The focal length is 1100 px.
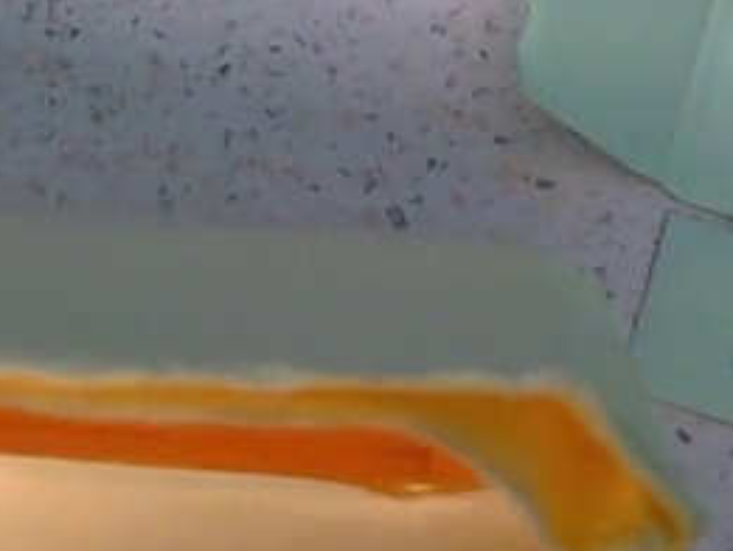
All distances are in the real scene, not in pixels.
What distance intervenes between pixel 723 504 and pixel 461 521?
12.6cm

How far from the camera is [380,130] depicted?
212mm

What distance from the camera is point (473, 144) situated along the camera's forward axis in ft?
0.693

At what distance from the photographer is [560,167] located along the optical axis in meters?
0.210

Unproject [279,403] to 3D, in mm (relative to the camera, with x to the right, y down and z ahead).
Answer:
(-6, 8, 71)

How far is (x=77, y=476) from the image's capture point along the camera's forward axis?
8.1 cm

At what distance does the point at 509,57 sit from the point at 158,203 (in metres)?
0.073

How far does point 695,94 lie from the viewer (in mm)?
213

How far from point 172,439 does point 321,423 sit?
16 mm

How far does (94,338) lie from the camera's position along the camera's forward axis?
7.7cm

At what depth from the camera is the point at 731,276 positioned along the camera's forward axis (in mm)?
202

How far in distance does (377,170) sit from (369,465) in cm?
13.3

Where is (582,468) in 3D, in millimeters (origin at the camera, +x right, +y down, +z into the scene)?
(14, 13, 72)

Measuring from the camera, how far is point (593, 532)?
72 millimetres

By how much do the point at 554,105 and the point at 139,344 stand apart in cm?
13.6

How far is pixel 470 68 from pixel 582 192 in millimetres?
33

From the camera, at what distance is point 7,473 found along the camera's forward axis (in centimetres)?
8.1

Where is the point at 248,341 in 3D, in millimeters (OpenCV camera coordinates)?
(-8, 5, 78)
